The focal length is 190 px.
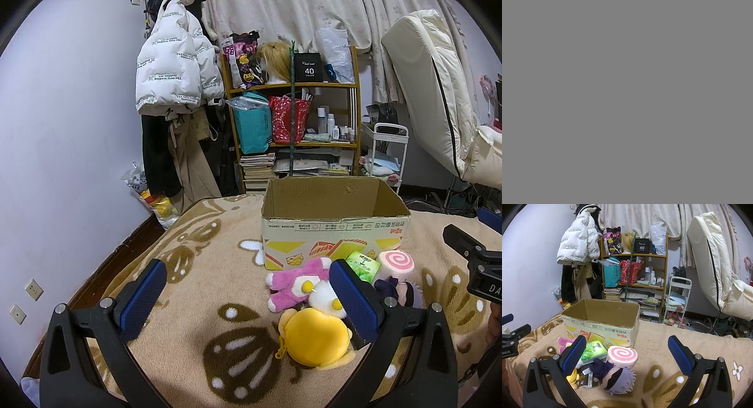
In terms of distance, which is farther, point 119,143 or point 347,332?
point 119,143

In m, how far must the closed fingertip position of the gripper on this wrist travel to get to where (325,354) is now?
0.160

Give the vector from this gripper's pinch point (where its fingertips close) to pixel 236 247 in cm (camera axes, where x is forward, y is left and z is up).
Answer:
(25.1, 2.3, -5.0)

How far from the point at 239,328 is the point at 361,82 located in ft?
4.449

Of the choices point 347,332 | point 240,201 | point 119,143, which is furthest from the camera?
point 119,143

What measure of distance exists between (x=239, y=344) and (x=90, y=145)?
1.108 meters

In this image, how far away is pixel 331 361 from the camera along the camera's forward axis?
148 mm

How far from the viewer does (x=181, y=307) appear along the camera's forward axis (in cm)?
27.2

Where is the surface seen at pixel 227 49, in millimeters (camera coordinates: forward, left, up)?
(751, 106, 792)

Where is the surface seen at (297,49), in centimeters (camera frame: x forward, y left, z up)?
(78.0, -27.0, 85.1)

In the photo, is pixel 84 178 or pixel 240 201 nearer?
pixel 240 201

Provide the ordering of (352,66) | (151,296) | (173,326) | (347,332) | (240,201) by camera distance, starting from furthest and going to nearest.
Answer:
(352,66)
(240,201)
(173,326)
(347,332)
(151,296)

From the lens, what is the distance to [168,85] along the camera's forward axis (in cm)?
59.6

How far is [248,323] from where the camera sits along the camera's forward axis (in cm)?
24.0

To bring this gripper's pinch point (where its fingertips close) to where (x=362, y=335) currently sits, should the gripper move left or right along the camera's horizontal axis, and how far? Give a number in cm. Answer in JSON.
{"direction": "right", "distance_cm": 5.0}

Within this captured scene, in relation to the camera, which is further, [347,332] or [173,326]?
[173,326]

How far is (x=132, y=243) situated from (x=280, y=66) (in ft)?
4.419

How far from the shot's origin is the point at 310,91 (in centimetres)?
97.9

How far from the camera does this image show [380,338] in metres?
0.043

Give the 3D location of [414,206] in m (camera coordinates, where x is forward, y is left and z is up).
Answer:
(0.951, -1.123, -0.011)

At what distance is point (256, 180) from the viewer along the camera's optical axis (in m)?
1.123

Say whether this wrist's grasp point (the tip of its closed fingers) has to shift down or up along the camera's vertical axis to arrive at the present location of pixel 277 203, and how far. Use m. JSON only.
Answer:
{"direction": "up", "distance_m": 0.038}

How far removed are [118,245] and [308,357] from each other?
1.202 metres

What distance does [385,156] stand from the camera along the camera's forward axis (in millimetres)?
844

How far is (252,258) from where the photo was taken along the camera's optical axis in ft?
1.153

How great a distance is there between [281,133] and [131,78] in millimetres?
1024

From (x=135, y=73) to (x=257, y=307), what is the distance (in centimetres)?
140.7
